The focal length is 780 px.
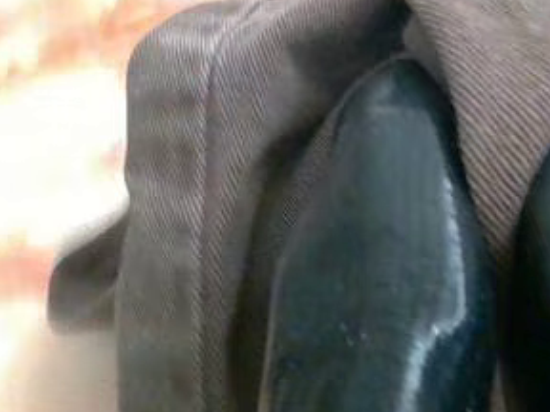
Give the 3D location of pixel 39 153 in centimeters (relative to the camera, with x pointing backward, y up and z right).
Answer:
(-29.0, 2.1, -8.9)

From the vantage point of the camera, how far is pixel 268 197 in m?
0.094

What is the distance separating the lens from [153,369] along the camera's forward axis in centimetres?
9.1

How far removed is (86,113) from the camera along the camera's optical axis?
1.026 feet

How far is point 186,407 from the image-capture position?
88 millimetres

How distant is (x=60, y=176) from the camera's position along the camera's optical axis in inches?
10.82

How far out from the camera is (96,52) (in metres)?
0.364

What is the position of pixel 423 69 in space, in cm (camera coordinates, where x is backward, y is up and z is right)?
(-7.5, 1.4, 1.5)

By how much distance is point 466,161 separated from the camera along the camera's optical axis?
0.206 feet

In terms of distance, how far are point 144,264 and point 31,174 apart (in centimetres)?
20.2

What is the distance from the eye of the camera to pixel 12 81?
0.347 meters

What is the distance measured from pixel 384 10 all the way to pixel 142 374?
5.2 centimetres

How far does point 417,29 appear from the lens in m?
0.080

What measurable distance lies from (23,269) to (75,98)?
111mm

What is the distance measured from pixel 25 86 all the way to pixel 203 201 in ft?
0.900

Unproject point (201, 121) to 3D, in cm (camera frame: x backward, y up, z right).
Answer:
(-9.5, 1.1, -1.0)
